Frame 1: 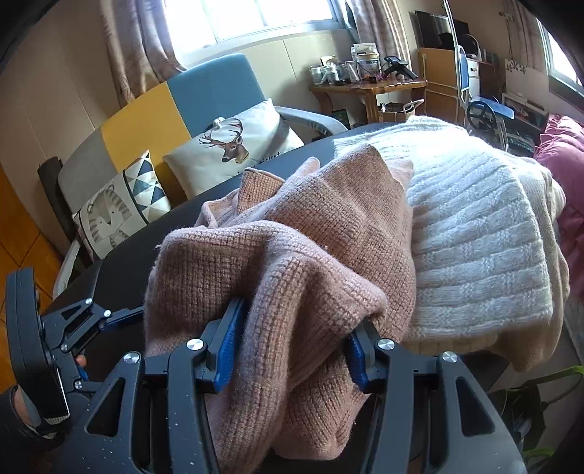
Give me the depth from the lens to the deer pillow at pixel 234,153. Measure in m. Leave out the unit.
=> 0.763
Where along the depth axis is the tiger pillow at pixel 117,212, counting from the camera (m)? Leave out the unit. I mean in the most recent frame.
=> 0.718
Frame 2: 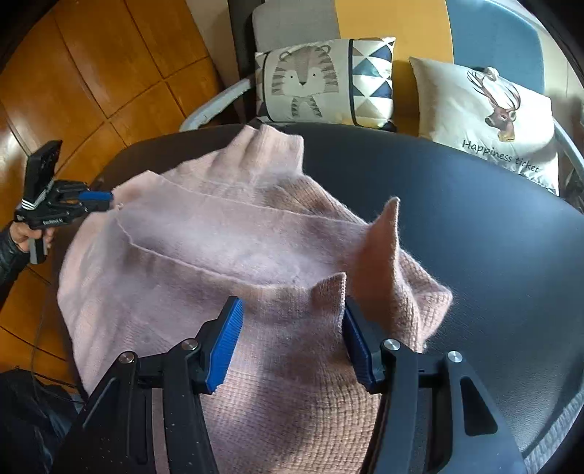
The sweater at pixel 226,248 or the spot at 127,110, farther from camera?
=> spot at 127,110
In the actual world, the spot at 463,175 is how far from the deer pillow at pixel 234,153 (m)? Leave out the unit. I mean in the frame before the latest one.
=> 0.754
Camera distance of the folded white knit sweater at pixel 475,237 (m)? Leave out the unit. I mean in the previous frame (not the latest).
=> 0.127
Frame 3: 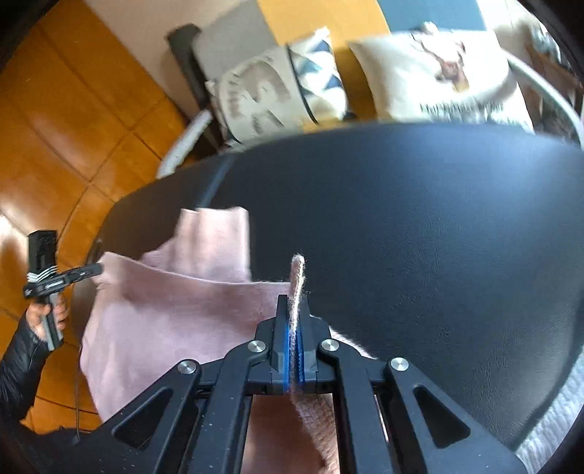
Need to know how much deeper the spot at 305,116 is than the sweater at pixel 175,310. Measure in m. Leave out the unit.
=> 0.404
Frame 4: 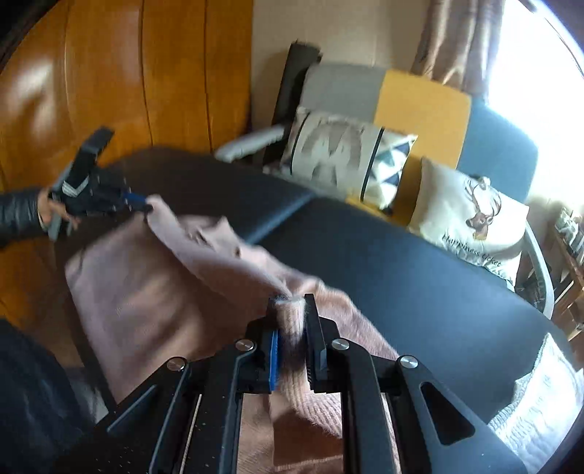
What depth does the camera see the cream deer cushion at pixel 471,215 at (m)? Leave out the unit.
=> 0.555
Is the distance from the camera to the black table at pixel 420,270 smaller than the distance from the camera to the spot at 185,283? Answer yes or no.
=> No.
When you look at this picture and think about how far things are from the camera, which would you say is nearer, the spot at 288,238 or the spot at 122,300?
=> spot at 122,300
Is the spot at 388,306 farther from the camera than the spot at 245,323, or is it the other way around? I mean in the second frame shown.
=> spot at 245,323
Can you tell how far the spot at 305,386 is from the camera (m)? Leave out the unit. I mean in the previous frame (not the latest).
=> 0.063
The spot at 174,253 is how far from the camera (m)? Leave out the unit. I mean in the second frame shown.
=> 0.172
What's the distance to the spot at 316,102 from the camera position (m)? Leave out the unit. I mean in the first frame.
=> 1.185
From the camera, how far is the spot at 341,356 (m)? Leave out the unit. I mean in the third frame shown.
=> 0.068
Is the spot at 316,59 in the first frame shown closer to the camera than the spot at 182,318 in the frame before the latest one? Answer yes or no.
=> No.
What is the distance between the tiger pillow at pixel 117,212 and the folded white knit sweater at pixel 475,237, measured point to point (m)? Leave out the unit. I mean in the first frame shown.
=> 1.038
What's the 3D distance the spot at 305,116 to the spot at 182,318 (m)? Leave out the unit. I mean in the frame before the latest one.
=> 0.651
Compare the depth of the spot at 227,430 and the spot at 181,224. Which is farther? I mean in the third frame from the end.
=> spot at 181,224
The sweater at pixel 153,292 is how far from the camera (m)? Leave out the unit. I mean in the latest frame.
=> 0.228
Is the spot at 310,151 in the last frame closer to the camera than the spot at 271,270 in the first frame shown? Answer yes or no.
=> No.
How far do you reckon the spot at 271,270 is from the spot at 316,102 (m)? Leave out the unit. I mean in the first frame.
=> 1.411
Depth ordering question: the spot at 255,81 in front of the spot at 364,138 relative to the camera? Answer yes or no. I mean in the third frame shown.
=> No.
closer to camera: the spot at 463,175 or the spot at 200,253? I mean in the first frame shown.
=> spot at 200,253
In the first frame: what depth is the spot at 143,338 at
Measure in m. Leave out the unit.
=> 0.247
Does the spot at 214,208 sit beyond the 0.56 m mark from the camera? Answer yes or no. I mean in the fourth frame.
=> No.
